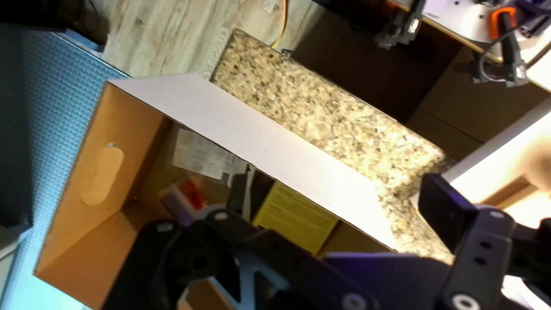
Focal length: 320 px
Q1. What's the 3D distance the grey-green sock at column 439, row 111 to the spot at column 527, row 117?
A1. The camera can't see the grey-green sock from here.

